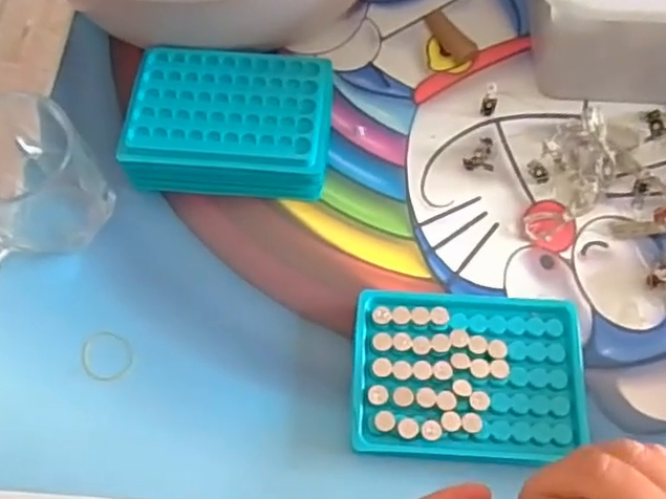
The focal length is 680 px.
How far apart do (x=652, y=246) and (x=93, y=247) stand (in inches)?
14.47

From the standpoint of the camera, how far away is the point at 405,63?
0.51 metres

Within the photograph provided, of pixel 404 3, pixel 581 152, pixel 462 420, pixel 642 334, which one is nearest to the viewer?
pixel 462 420

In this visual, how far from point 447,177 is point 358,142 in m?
0.07

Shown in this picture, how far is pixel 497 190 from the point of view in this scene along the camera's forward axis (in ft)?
1.52

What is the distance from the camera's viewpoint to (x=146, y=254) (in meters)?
0.45

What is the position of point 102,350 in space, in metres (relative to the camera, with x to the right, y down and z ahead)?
(-0.143, 0.063, 0.422)

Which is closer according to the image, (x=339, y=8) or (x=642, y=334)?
(x=642, y=334)

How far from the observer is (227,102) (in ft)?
1.48

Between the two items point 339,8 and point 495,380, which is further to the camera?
point 339,8

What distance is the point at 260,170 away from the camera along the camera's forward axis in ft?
1.46

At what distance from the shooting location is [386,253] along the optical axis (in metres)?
0.45

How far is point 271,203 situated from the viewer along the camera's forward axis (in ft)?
1.51

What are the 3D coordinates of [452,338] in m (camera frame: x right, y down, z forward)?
(0.071, 0.052, 0.398)

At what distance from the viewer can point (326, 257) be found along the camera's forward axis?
1.441 ft

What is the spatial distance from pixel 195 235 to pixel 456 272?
17.4 cm

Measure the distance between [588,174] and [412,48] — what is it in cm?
16.4

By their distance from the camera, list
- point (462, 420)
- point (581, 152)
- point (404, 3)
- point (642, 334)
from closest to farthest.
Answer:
1. point (462, 420)
2. point (642, 334)
3. point (581, 152)
4. point (404, 3)

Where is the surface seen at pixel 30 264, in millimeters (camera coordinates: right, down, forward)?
(-192, 10, 434)

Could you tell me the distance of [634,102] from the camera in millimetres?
490

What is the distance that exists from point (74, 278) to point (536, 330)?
0.956ft

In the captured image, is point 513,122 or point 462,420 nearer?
point 462,420

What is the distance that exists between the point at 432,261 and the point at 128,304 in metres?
0.20
